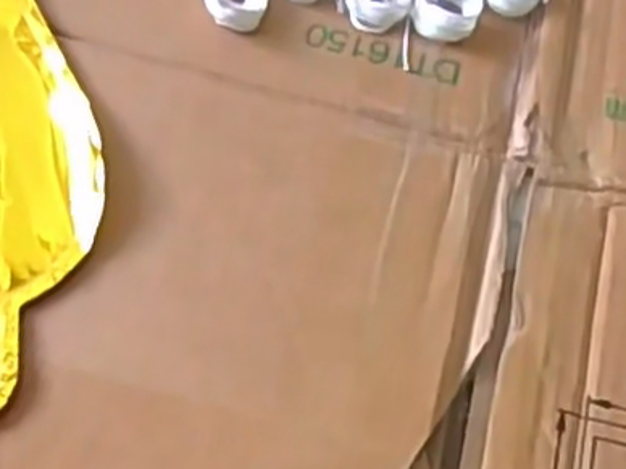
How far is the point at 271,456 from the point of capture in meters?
0.322

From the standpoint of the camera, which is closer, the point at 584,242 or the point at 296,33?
the point at 584,242

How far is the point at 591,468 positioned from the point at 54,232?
0.644ft

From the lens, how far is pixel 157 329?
340 millimetres

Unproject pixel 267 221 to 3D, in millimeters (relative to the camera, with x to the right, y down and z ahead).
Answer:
(-17, -5, 369)

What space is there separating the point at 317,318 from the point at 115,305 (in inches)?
2.69

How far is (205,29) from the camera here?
0.415 m

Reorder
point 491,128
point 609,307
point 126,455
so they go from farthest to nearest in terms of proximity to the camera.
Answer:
point 491,128 > point 609,307 > point 126,455

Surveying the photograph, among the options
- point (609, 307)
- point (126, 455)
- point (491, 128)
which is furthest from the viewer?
point (491, 128)

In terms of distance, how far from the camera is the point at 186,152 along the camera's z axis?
1.247 ft

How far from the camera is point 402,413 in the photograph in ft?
1.102

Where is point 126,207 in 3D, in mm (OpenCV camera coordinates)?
(-66, -10, 363)

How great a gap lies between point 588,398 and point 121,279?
16.3cm

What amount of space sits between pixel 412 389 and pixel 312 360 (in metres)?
0.035

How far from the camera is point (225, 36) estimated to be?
0.414 metres

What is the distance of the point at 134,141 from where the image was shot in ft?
1.241

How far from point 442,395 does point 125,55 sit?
7.08 inches

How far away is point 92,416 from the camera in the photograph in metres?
0.326

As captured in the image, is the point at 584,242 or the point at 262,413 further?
the point at 584,242

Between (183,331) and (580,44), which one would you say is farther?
(580,44)

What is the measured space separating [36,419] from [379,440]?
110 millimetres

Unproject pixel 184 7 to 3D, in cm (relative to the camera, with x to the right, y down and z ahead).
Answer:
(-5.3, -9.3, 42.0)

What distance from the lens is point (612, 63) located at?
1.399 ft
